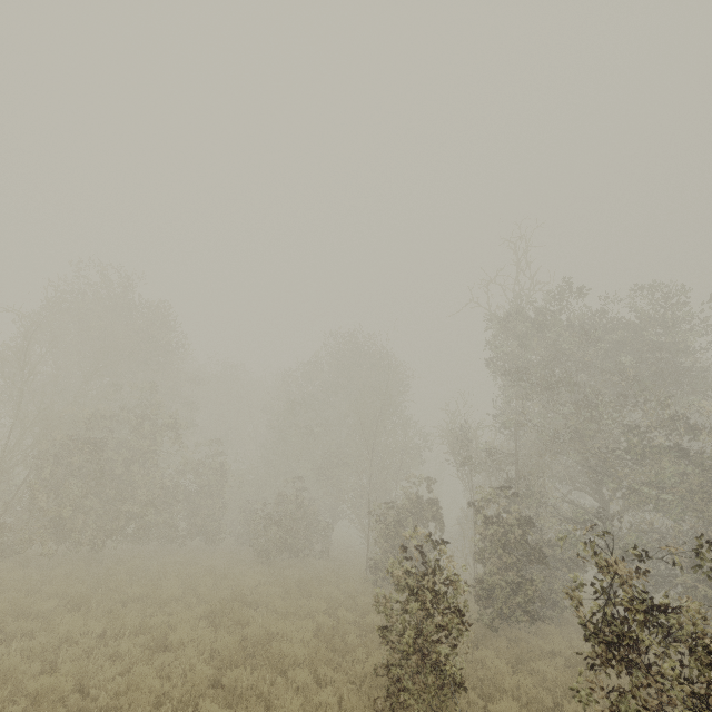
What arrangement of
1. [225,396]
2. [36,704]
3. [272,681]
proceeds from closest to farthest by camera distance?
[36,704]
[272,681]
[225,396]

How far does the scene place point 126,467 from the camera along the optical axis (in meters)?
16.4

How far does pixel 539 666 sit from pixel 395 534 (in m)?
7.07

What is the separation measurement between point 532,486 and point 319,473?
51.6 ft

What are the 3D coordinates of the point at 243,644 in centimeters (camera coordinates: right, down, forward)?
(-268, 685, 845)

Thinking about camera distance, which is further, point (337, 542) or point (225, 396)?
point (225, 396)

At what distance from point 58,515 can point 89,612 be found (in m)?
5.27

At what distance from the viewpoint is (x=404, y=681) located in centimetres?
595

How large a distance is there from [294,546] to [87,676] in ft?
46.8

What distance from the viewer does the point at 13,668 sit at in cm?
636

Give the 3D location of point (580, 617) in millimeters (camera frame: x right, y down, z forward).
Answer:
(3094, 3616, 4914)

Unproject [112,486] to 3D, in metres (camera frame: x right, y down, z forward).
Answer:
(-10.61, 5.71, 15.54)

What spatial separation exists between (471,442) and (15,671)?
55.2ft

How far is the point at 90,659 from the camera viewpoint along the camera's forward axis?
7.06 metres

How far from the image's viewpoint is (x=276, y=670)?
7566 mm

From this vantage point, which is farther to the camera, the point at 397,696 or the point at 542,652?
the point at 542,652

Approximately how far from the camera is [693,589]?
11.6 m

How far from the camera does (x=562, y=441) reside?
14039mm

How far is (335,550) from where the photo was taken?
27.3m

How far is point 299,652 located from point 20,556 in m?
12.9

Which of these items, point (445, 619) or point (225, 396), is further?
point (225, 396)

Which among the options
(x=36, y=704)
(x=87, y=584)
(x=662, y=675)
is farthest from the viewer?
(x=87, y=584)

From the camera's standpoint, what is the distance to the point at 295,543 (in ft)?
66.0
